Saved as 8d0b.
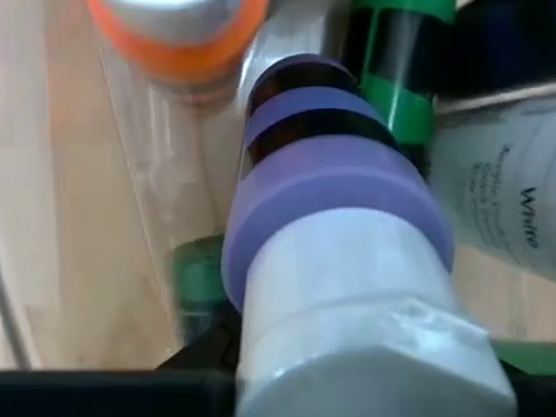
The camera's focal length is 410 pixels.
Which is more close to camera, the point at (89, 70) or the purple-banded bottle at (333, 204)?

Going with the purple-banded bottle at (333, 204).

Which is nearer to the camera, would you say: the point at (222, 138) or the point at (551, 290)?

The point at (222, 138) sits closer.

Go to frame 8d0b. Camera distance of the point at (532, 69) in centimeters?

11.0 cm, roughly.

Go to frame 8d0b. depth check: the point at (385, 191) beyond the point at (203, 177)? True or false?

false

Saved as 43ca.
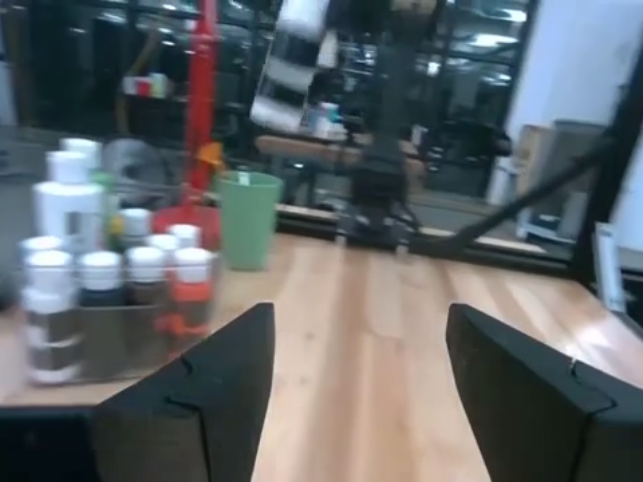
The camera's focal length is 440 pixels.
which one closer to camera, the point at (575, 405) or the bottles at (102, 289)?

The point at (575, 405), I think.

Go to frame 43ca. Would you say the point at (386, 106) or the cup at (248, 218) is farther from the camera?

The point at (386, 106) is the farther one.

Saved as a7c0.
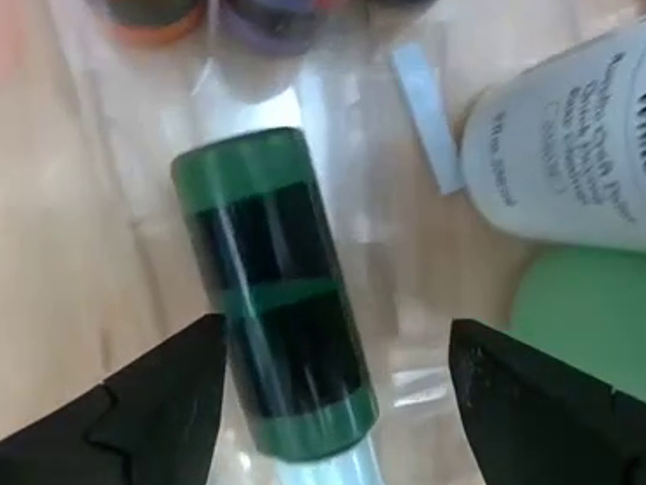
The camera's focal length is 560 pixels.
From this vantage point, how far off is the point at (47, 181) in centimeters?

Depth: 13.7 cm.

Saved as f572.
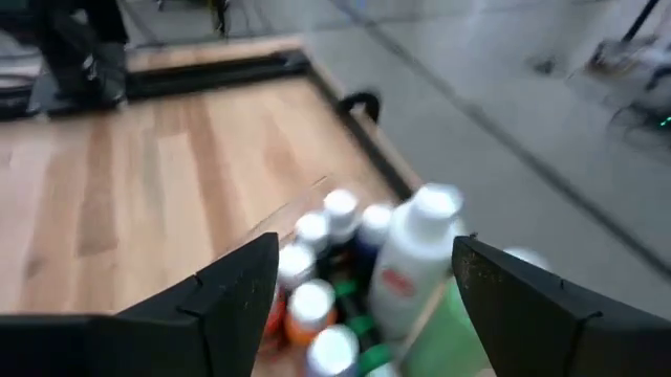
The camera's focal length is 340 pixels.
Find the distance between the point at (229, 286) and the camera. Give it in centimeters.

Depth: 7.1 cm.

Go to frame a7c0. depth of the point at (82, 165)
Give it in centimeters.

Approximately 13.9 cm.

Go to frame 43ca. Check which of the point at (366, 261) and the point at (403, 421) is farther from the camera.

My answer is the point at (366, 261).

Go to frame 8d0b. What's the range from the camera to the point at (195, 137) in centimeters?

Somewhere near 15.9 cm.

